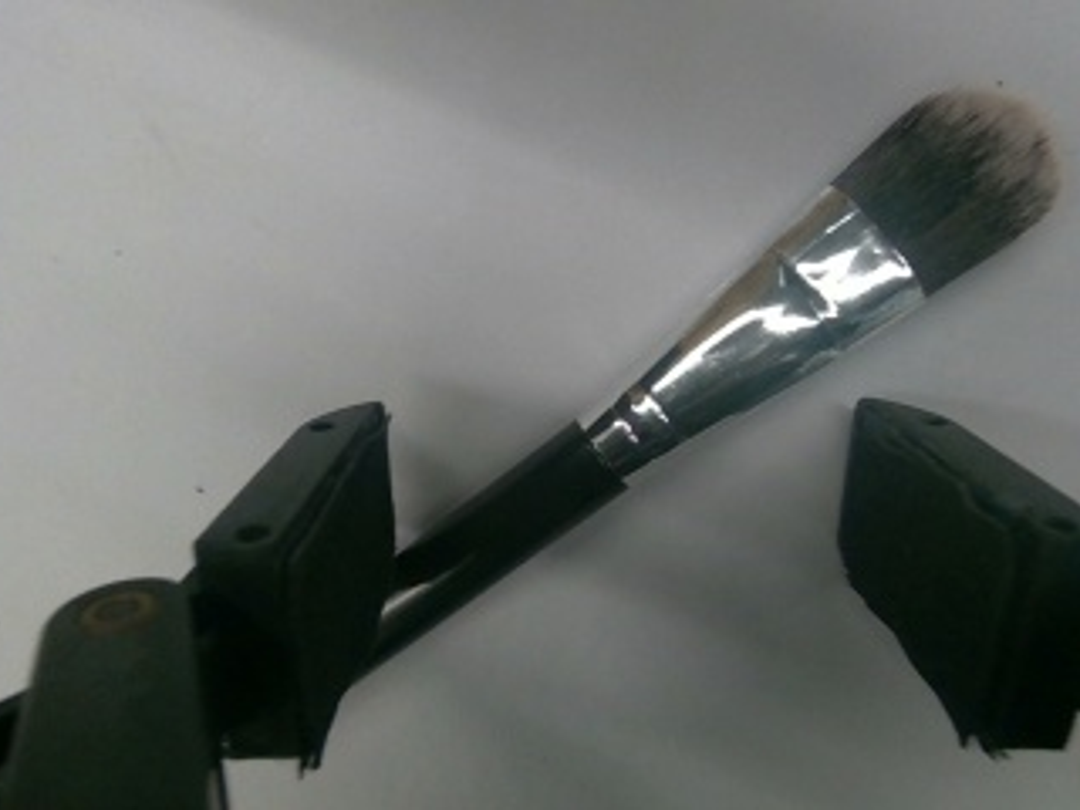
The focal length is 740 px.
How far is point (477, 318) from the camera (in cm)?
10.6
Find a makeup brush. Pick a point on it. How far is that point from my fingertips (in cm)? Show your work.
Where the fingertips would meet: at (613, 461), depth ≈ 11.2 cm
Makeup brush: at (946, 187), depth ≈ 9.6 cm
Forward = object depth - fingertip depth = 9.6 - 11.2 = -1.6 cm
Right of the fingertips ≈ 4.2 cm
Down from the fingertips ≈ -3.7 cm
Total distance = sqrt(forward^2 + right^2 + down^2) = sqrt((-1.6)^2 + 4.2^2 + (-3.7)^2) = 5.8 cm
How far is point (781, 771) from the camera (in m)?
0.11
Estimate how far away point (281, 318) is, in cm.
10.9
